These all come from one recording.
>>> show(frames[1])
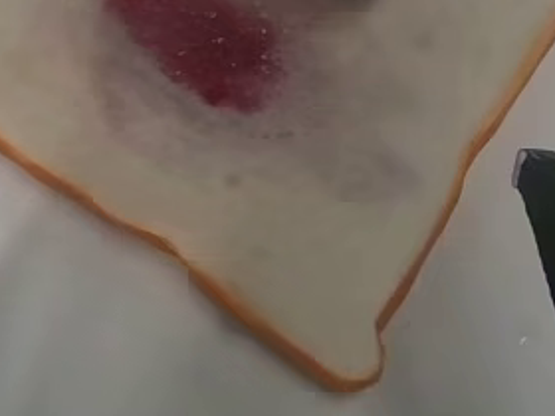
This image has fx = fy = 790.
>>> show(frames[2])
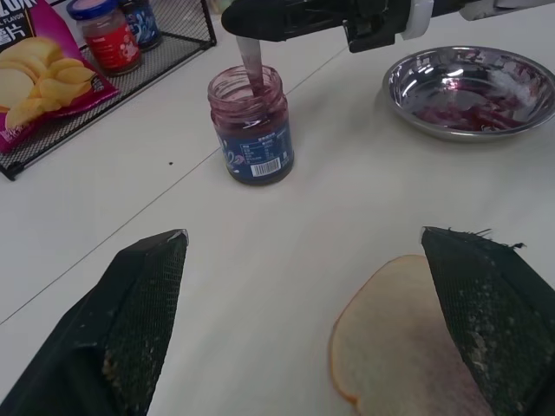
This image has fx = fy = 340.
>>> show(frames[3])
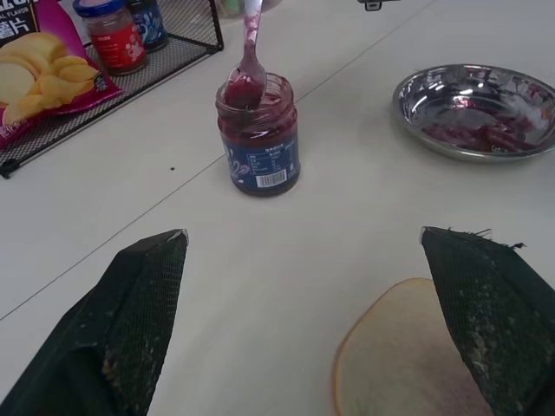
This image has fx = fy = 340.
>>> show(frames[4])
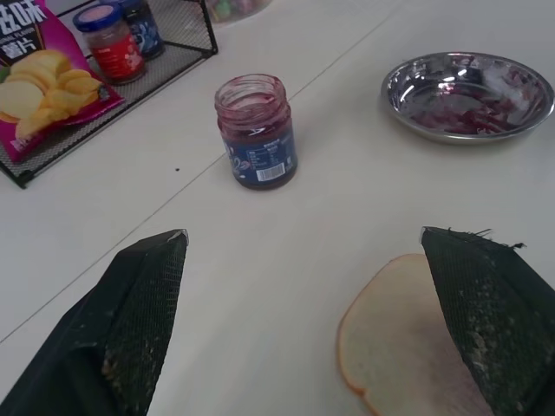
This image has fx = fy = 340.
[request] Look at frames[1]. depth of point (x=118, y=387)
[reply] 13.7 centimeters
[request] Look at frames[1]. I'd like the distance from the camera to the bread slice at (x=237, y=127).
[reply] 15.6 centimeters
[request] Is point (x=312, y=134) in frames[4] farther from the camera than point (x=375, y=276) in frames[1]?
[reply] yes
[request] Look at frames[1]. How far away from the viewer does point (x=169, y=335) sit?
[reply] 14.1 centimeters
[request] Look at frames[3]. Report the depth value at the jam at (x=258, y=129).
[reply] 22.8 centimeters
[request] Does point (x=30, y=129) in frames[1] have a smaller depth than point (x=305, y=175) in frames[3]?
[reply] yes
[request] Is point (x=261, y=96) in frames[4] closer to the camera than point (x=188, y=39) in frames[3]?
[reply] yes
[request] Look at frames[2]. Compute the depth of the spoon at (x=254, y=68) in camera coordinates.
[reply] 24.0 centimeters
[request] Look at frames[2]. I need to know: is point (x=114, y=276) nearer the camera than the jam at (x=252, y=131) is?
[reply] yes
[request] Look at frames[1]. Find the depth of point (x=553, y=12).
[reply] 17.2 centimeters
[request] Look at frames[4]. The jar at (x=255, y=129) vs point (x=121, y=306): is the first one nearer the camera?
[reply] no
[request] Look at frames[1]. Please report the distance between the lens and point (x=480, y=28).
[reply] 17.0 centimeters
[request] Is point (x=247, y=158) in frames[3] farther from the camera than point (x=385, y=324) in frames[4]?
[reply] yes
